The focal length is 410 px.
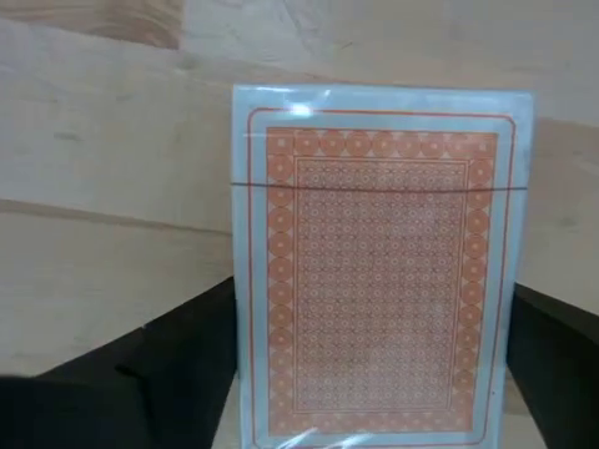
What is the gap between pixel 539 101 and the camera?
0.334 feet

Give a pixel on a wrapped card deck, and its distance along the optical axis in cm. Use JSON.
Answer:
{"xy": [373, 270], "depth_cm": 9.2}

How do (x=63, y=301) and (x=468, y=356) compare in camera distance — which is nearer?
(x=468, y=356)

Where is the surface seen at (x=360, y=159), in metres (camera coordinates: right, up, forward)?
(0.013, 0.014, 0.088)

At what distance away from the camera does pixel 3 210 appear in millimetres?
110

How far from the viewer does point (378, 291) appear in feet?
0.30

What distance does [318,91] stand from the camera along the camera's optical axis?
0.09 metres

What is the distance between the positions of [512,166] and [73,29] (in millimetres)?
108

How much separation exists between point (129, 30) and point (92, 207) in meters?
0.04

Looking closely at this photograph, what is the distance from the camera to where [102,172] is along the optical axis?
0.354 feet

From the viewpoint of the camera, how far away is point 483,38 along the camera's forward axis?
0.326 ft

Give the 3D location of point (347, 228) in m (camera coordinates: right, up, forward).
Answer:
(0.011, -0.001, 0.091)

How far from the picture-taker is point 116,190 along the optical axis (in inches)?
4.29

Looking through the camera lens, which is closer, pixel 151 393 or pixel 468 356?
pixel 151 393

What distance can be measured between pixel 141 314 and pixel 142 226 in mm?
25

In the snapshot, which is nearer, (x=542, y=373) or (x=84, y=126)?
(x=542, y=373)

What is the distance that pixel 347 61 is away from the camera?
10.1 cm

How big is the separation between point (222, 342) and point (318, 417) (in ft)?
0.10
